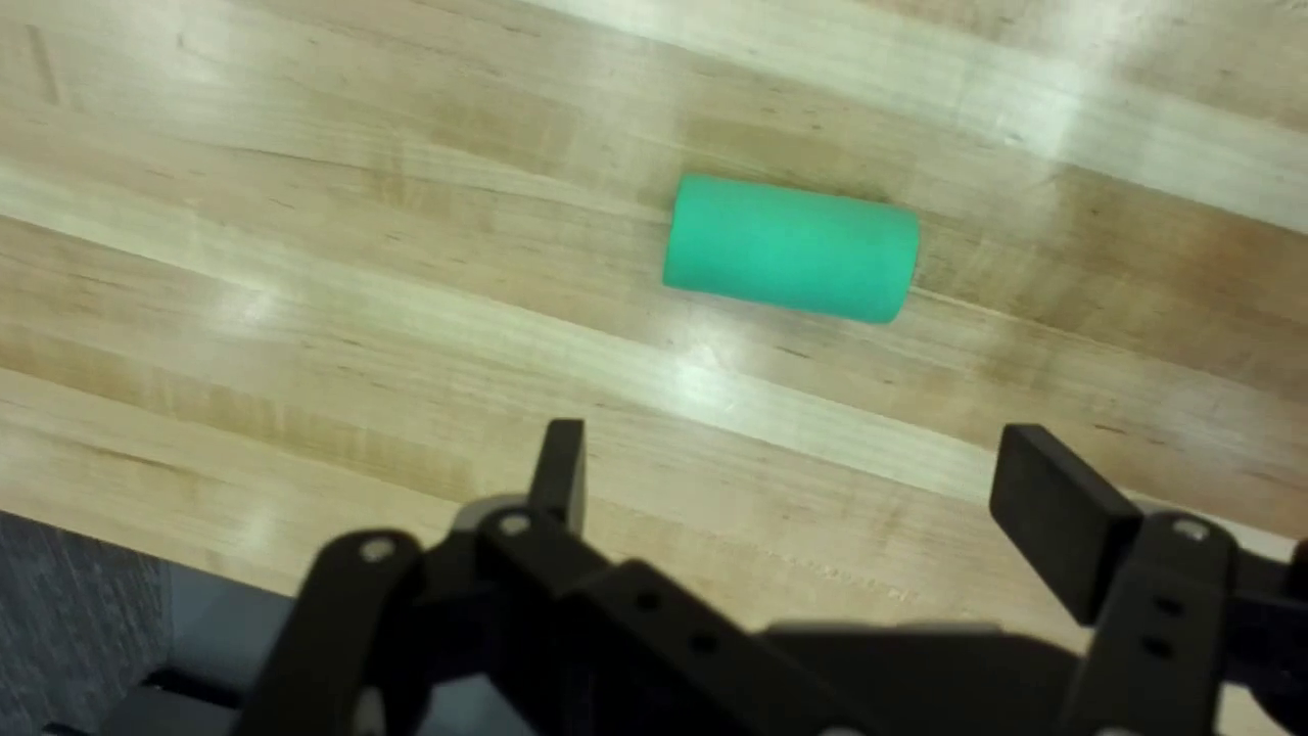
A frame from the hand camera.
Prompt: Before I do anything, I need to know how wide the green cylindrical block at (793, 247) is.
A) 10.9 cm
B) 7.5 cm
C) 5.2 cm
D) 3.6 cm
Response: D

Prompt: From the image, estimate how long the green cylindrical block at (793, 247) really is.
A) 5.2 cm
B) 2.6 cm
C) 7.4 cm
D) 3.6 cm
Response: C

